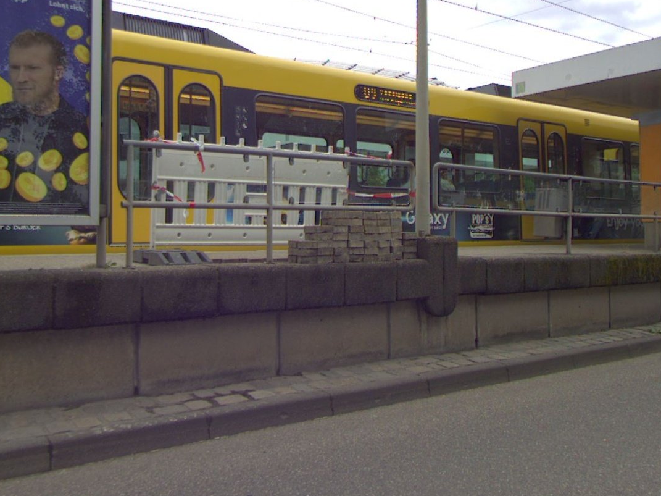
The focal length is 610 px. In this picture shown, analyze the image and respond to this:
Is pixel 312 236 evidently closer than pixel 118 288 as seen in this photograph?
No

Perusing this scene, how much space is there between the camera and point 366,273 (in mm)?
5421

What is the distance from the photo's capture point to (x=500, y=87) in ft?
37.7

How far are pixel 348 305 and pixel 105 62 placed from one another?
281 cm

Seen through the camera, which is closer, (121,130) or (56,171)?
(56,171)

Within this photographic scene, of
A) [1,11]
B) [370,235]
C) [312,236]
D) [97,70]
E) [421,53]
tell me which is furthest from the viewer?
[421,53]

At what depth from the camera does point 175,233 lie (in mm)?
5340

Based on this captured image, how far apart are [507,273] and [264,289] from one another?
2.99 m

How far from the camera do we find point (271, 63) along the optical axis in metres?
7.84

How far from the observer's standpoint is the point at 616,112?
508 inches

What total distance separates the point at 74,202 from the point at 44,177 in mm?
262

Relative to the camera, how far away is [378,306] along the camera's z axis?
5.63 metres

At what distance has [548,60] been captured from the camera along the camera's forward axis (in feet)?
31.8

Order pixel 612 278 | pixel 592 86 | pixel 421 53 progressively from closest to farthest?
1. pixel 421 53
2. pixel 612 278
3. pixel 592 86

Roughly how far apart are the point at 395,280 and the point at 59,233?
3.50m

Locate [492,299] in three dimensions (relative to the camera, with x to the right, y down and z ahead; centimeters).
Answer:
(166, 50, 669)

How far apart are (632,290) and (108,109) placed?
23.1ft

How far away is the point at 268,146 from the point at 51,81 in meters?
2.33

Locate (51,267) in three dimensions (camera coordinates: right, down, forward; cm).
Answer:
(-178, 13, 370)

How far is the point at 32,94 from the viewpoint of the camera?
378 centimetres

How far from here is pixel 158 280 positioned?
4174mm

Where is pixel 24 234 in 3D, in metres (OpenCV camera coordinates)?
(-3.14, -0.12, 5.89)

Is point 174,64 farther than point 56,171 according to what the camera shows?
Yes
